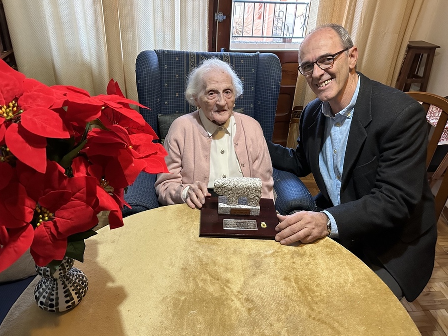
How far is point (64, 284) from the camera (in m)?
0.896
